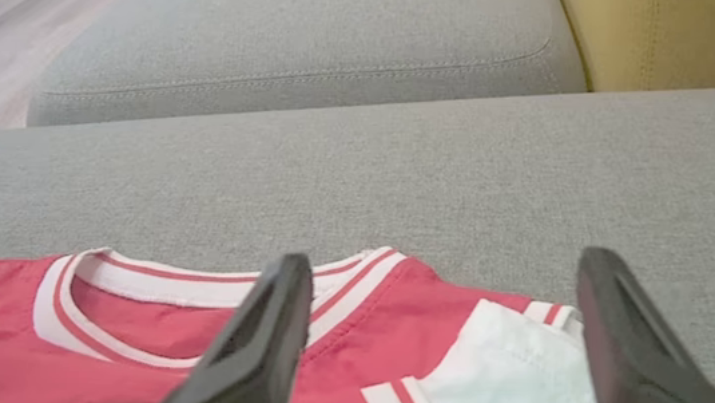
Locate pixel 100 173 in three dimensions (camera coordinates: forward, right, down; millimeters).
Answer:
(415, -153, -17)

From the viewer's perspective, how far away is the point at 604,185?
323mm

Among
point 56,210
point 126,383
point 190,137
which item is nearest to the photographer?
point 126,383

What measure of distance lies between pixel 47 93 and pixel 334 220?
0.472m

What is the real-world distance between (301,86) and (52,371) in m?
0.430

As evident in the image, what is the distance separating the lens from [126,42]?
2.296ft

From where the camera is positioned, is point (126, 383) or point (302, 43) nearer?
point (126, 383)

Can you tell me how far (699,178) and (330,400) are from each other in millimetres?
223

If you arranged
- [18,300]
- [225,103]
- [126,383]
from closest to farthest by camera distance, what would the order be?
1. [126,383]
2. [18,300]
3. [225,103]

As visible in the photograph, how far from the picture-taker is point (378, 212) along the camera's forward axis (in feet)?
1.075

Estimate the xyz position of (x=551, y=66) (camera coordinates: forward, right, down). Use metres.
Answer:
(0.607, 0.183, -0.128)

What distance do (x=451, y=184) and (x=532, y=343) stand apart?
138mm

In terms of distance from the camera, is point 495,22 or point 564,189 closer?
point 564,189

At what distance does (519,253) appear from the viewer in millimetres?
285

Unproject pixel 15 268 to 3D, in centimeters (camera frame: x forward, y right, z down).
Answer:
(32.0, -15.6, 3.1)

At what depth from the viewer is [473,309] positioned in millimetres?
252

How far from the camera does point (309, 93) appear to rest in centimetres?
61.8

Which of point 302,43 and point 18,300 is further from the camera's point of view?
point 302,43

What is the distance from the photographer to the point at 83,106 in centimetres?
66.4

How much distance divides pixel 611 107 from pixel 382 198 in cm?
17.2

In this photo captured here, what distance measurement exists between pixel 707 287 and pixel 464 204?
11.9 cm

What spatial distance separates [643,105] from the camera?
40.4cm

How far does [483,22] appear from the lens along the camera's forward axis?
0.634m
